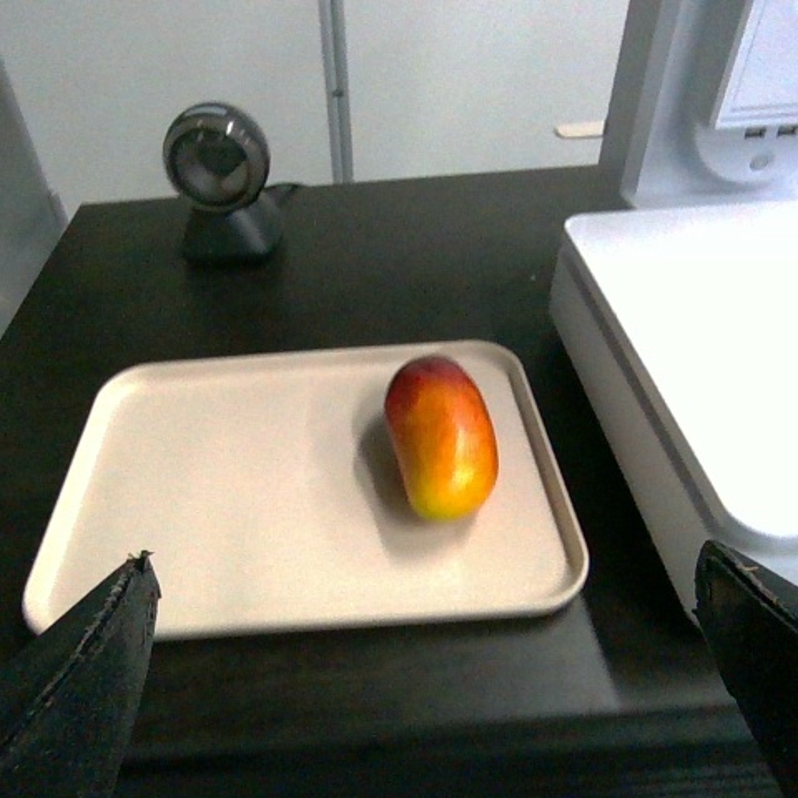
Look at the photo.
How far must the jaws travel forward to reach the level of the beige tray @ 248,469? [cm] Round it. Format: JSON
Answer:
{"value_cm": 28}
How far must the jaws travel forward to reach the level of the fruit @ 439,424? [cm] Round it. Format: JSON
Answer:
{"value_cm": 24}
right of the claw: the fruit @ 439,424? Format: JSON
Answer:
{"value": true}
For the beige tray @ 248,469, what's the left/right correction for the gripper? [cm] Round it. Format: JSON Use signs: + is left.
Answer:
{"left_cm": 8}
